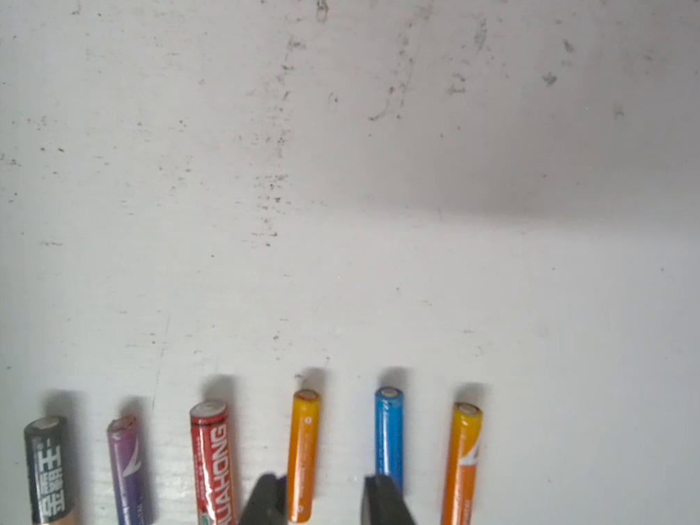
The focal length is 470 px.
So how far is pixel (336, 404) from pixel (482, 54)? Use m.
0.123 meters
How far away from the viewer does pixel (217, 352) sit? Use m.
0.168 meters
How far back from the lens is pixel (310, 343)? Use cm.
16.8 centimeters
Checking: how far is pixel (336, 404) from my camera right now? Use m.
0.171 meters
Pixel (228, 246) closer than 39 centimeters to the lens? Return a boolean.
True
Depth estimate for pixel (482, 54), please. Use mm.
155 millimeters
